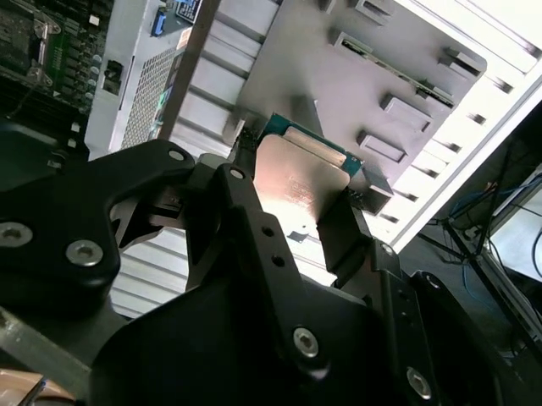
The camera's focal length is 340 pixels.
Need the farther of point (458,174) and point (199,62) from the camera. point (458,174)
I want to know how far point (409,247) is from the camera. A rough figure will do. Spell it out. one hundred fifty-five centimetres
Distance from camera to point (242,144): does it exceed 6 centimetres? yes
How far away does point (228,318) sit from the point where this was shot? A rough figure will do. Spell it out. seven centimetres
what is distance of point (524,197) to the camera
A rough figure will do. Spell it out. one hundred twenty-four centimetres
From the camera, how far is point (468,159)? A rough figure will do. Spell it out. forty-one centimetres
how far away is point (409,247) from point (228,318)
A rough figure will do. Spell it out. one hundred sixty-three centimetres
